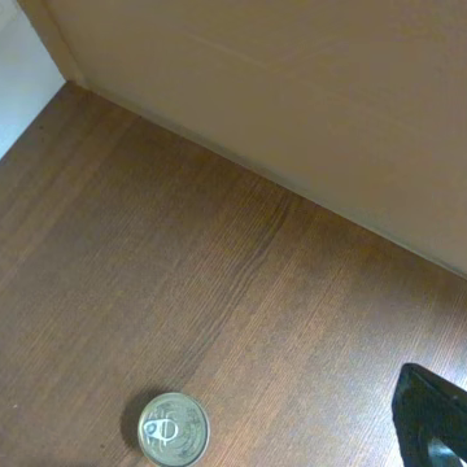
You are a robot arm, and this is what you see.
**Question:** sideways and vertical correction to aim the gripper at the metal can at (x=173, y=430)?
A) left 0.8 centimetres, down 30.4 centimetres
B) left 0.8 centimetres, up 30.4 centimetres
**Answer:** A

**Question:** how far ahead of the gripper tips is the metal can at (x=173, y=430) along its axis
A) 16.7 centimetres
B) 24.5 centimetres
**Answer:** B

